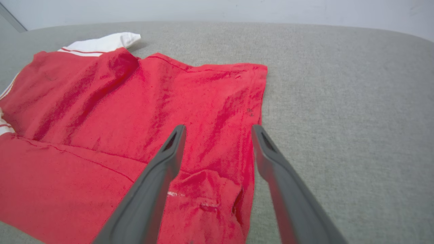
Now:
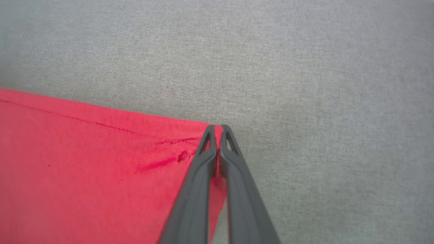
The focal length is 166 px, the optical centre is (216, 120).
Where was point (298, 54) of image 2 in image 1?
[300, 54]
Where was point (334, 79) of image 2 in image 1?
[332, 68]
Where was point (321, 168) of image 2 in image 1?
[336, 124]
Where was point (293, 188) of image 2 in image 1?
[314, 138]
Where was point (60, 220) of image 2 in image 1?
[87, 167]
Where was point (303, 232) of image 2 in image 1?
[331, 176]
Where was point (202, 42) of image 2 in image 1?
[227, 48]
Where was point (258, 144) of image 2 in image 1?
[278, 106]
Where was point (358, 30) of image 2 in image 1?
[343, 43]
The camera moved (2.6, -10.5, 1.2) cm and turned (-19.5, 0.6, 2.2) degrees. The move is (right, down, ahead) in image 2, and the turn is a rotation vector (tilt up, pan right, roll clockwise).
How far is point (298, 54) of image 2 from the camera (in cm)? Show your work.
In image 1: (300, 54)
Lens distortion: small
Corrected for the turn = (300, 54) rotated by (19.5, -0.6, -2.2) degrees = (313, -29)
Disparity in y = -29 - 54 = -83 px
Pixels from centre = -29 - 120 = -149 px
Depth = (focal length * move down - pixels from centre * move ahead) / disparity = (166 * (-10.5) - (-149) * 1.2) / (-83) = (-1743 - (-178.8)) / (-83) = -1564.2 / (-83) = 18.8 cm
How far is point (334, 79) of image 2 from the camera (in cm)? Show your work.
In image 1: (332, 68)
Lens distortion: small
Corrected for the turn = (332, 68) rotated by (19.5, -0.6, -2.2) degrees = (348, -10)
Disparity in y = -10 - 79 = -89 px
Pixels from centre = -10 - 120 = -130 px
Depth = (focal length * move down - pixels from centre * move ahead) / disparity = (166 * (-10.5) - (-130) * 1.2) / (-89) = (-1743 - (-156)) / (-89) = -1587 / (-89) = 17.8 cm
